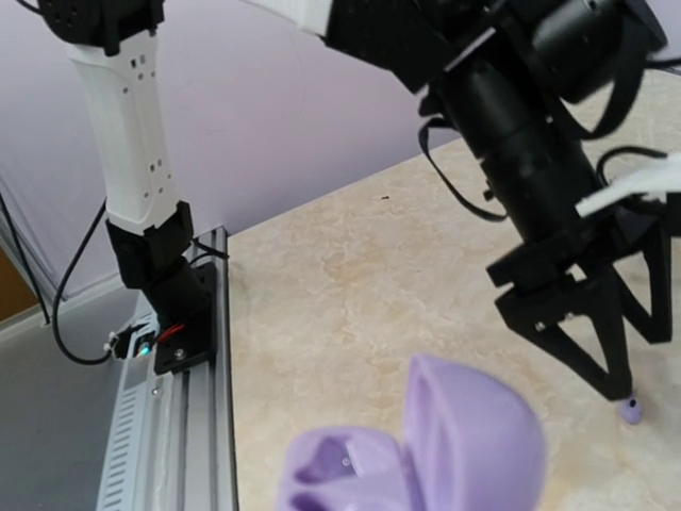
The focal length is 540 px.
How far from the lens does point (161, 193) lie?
0.51m

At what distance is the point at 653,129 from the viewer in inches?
23.60

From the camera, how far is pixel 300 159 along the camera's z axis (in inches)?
31.52

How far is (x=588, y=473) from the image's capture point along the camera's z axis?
299mm

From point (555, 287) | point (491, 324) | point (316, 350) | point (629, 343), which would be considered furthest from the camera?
point (316, 350)

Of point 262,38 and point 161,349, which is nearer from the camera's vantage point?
point 161,349

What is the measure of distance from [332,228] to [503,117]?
41.7 cm

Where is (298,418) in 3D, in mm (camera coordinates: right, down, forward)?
(-30, 132, 430)

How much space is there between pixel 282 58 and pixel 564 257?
57.1 centimetres

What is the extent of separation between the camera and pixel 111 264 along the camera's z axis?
80.9 cm

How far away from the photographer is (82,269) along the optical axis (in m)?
0.80

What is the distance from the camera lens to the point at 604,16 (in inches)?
9.00

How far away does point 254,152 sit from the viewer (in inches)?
30.86

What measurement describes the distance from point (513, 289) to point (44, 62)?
664mm

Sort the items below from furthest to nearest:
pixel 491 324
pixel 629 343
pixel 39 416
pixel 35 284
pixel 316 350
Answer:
pixel 35 284 > pixel 39 416 > pixel 316 350 > pixel 491 324 > pixel 629 343

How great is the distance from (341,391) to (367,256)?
196mm

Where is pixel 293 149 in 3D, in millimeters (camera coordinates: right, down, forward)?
(-62, -157, 791)

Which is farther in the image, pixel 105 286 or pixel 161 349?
pixel 105 286

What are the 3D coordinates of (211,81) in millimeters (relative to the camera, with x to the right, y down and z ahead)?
(-172, -241, 722)

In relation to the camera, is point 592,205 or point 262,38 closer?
point 592,205

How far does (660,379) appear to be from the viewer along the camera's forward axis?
0.33 m

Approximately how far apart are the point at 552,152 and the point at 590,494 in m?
0.20

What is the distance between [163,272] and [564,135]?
1.423 feet
